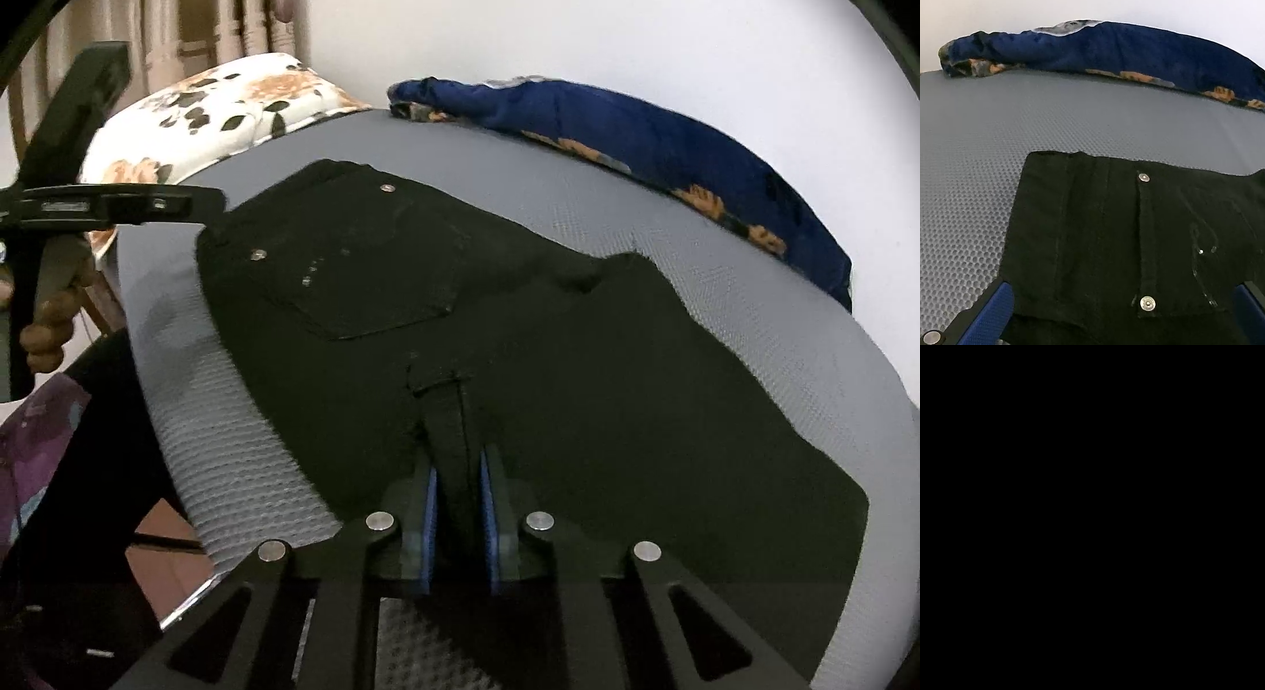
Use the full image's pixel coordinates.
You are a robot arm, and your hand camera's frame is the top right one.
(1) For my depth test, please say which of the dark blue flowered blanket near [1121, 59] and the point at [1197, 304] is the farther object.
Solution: dark blue flowered blanket near [1121, 59]
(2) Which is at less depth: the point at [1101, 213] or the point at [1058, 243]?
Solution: point at [1058, 243]
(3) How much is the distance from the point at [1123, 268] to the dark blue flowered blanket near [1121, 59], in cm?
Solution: 40.6
